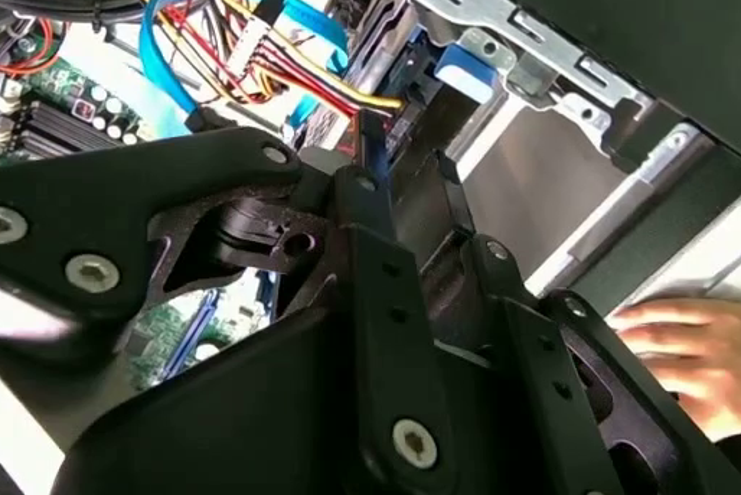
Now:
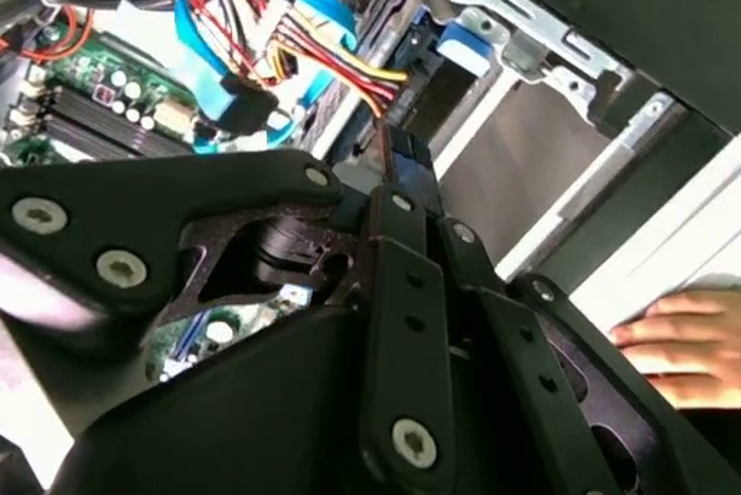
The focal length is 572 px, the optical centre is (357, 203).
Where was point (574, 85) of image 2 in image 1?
[587, 113]
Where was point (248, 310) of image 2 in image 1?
[238, 328]
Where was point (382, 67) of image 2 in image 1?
[373, 92]
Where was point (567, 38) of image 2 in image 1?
[581, 63]
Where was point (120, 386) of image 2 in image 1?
on the gripper
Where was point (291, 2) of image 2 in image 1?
[270, 22]
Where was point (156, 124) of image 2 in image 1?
[138, 140]
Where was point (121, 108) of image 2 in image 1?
[102, 124]
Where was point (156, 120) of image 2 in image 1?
[139, 136]
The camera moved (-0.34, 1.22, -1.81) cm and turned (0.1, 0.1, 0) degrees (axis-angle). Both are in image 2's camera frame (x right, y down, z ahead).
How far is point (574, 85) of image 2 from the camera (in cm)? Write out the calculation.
Same point in image 1: (587, 113)
Lens distortion: small
Corrected for the turn = (587, 113) rotated by (-0.1, -0.1, 0) degrees = (586, 114)
Shift in y = 114 − 85 = 29 px
Pixels from centre = 114 − 203 = -89 px
Depth = (focal length × move down − pixels from centre × move ahead) ÷ shift = (572 × 1.22 − (-89) × (-1.81)) ÷ 29 = (697.84 − 161.09) ÷ 29 = 536.75 ÷ 29 = 18.5 cm
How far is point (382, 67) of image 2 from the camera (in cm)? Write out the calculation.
Same point in image 1: (373, 92)
Lens distortion: small
Corrected for the turn = (373, 92) rotated by (-0.1, -0.1, 0) degrees = (372, 93)
Shift in y = 93 − 67 = 26 px
Pixels from centre = 93 − 203 = -110 px
Depth = (focal length × move down − pixels from centre × move ahead) ÷ shift = (572 × 1.22 − (-110) × (-1.81)) ÷ 26 = (697.84 − 199.1) ÷ 26 = 498.74 ÷ 26 = 19.2 cm
